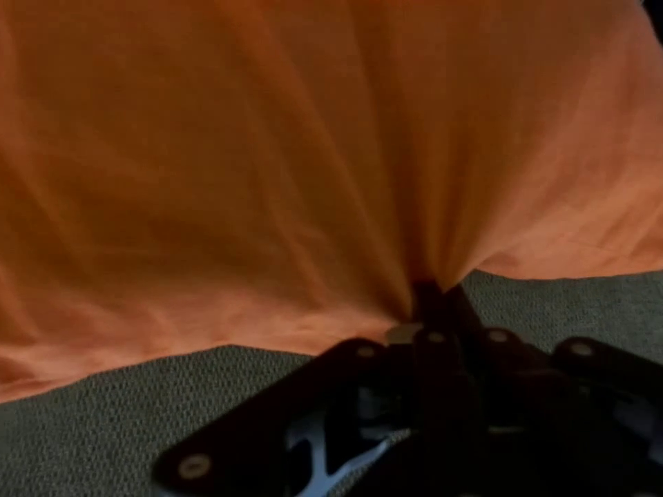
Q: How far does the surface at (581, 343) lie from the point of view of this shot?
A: roughly 11.9 centimeters
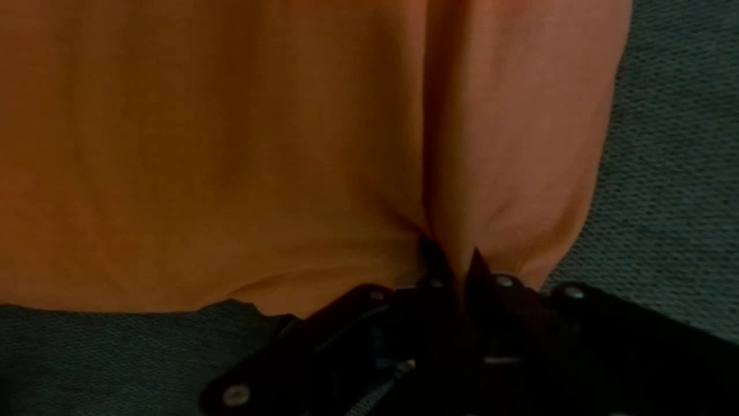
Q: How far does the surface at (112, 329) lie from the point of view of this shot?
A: roughly 30.6 centimeters
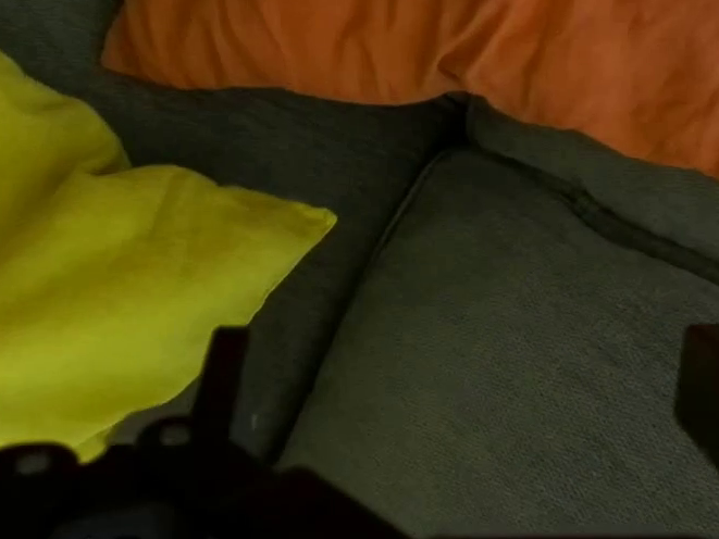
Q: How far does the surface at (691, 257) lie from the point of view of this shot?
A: roughly 52.5 centimeters
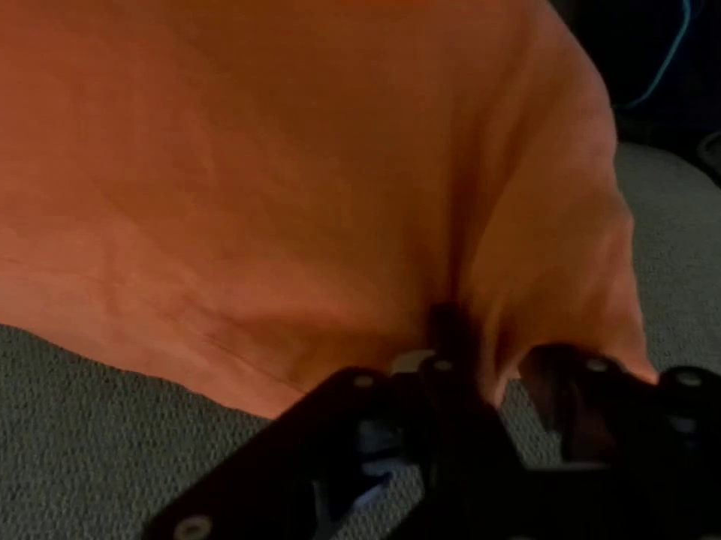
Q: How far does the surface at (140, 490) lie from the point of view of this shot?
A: roughly 21.5 centimeters
